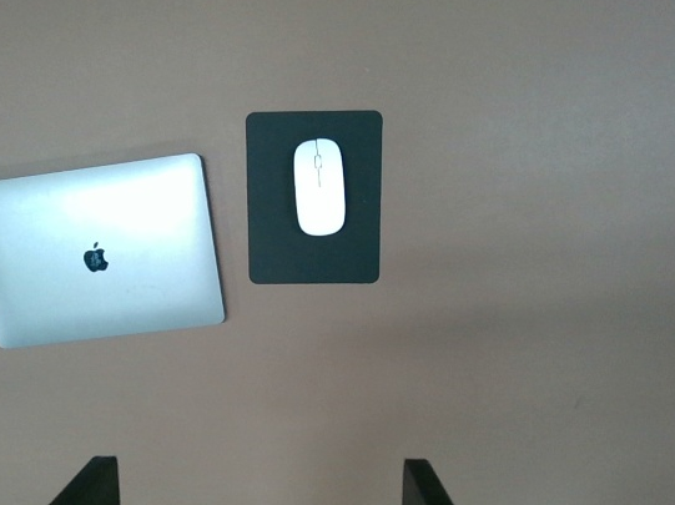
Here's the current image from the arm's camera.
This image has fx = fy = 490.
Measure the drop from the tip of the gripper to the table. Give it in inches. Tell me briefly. The drop is 18.1 inches.
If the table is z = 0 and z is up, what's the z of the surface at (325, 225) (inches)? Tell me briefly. It's 0.6 inches up.
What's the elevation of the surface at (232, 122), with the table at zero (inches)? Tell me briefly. Its height is 0.0 inches.
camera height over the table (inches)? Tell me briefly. It's 24.0 inches up.
